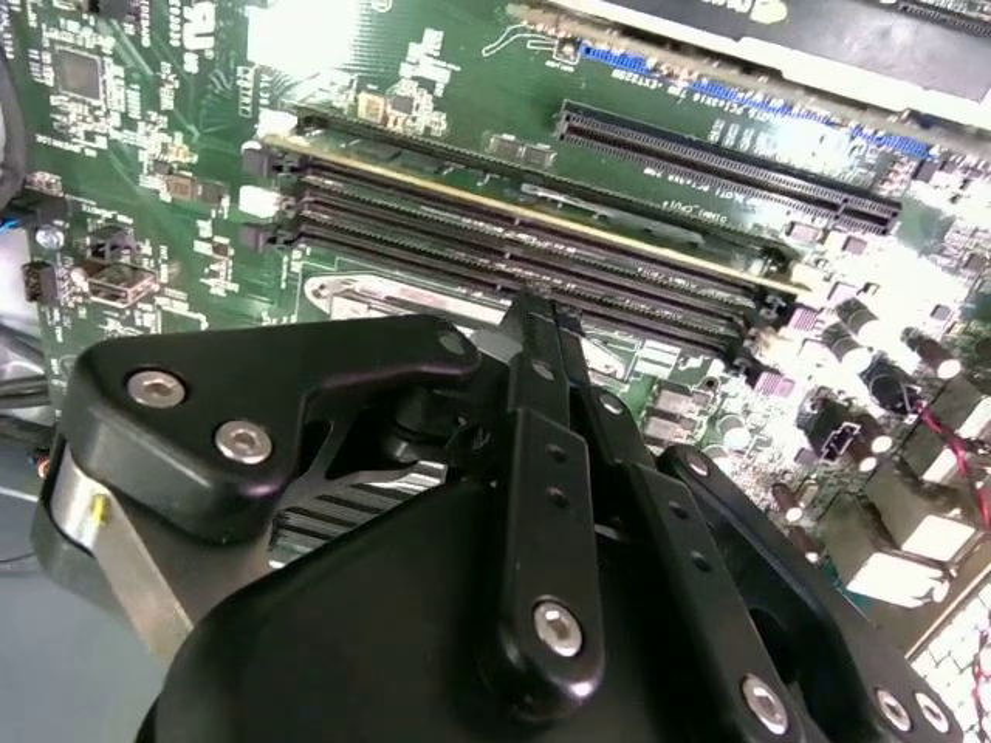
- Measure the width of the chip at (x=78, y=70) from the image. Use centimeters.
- 1.3 cm.
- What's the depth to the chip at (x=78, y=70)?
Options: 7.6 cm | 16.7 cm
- 16.7 cm
